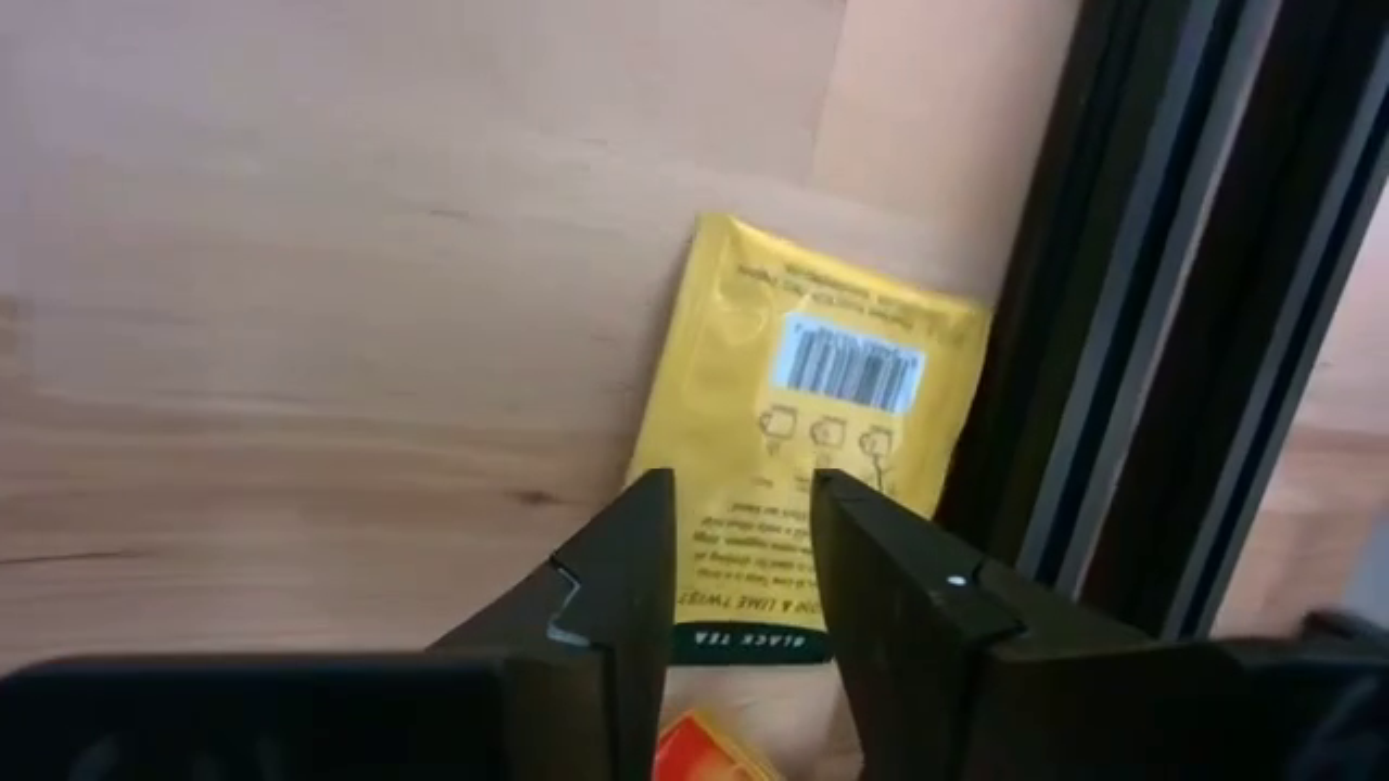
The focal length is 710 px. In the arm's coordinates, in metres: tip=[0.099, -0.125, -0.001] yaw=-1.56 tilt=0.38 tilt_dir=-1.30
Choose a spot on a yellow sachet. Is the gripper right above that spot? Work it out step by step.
Yellow sachet: pixel (821, 359)
Going straight down, the gripper lands at: (722, 480)
Offset right in the picture ~ 0.018 m
Offset up in the picture ~ 0.019 m
Picture right, in the arm's axes = (cos(yaw), sin(yaw)) = (cos(-1.56), sin(-1.56)) = (0.011, -1.000)
Picture up, in the arm's axes = (-sin(yaw), cos(yaw)) = (1.000, 0.011)
Move = offset right * picture right + offset up * picture up = 0.018 * (0.011, -1.000) + 0.019 * (1.000, 0.011) = (0.019, -0.018) m
Target = tip + move = (0.099, -0.125) + (0.019, -0.018) = (0.118, -0.143) m
Distance to move = sqrt(0.019**2 + (-0.018)**2) = 0.026 m
Lined up (within 0.02 m)? 0.026 >= 0.02, so no
